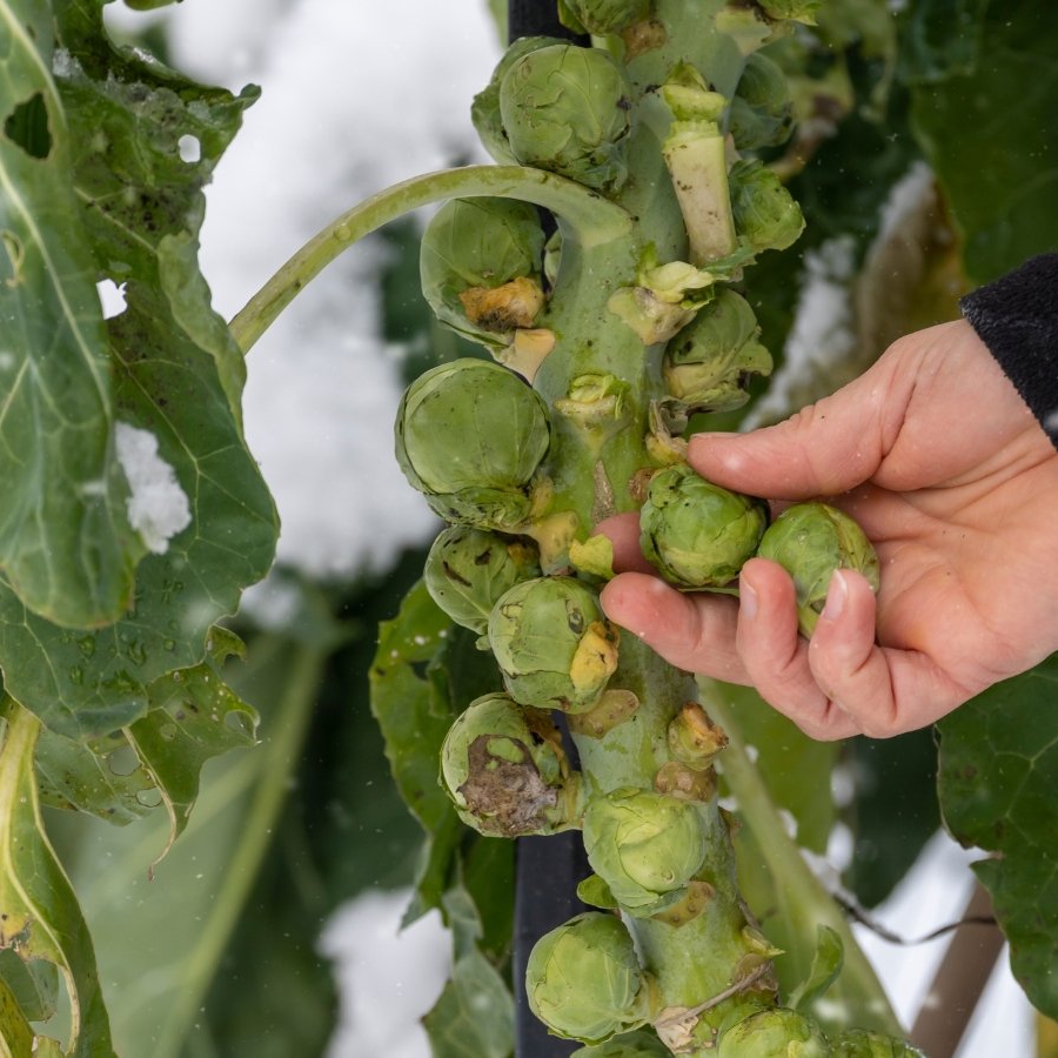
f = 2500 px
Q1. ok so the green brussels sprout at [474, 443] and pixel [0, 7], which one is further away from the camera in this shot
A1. the green brussels sprout at [474, 443]

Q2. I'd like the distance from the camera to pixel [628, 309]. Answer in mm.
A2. 518 mm

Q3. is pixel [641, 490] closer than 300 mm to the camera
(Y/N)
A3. N

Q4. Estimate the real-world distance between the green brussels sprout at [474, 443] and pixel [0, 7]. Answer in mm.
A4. 129 mm

